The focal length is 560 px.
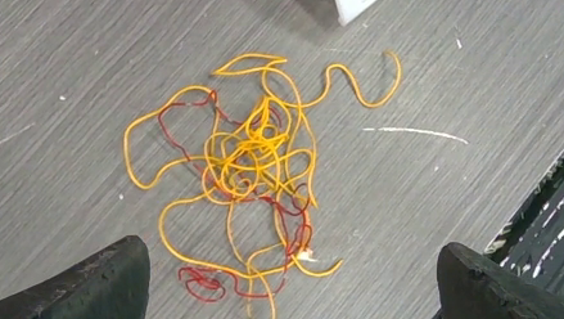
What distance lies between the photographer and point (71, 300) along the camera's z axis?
0.100 metres

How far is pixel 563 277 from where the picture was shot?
0.404 meters

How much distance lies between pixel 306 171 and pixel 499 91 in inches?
6.24

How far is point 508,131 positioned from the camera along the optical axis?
40.8 cm

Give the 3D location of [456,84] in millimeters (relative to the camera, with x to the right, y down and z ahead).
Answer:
(128, -55, 404)

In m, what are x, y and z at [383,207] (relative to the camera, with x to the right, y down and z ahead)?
(0.072, 0.034, 0.389)

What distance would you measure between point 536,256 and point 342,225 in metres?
0.151

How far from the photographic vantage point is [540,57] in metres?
0.416

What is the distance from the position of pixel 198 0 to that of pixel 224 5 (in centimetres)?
1.7

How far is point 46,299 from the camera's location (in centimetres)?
10.0

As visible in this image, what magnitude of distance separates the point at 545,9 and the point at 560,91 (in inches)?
2.51

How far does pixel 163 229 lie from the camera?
0.365 m

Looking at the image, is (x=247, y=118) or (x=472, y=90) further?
(x=472, y=90)

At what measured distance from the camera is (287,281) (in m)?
0.374

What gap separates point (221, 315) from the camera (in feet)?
1.200

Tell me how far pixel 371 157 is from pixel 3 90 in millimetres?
245

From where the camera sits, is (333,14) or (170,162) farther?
(333,14)

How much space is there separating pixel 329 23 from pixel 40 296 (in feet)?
1.062

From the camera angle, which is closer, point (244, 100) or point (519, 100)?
point (244, 100)

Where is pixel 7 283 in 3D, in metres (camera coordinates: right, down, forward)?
(-0.171, 0.078, 0.347)

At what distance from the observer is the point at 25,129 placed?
14.03 inches
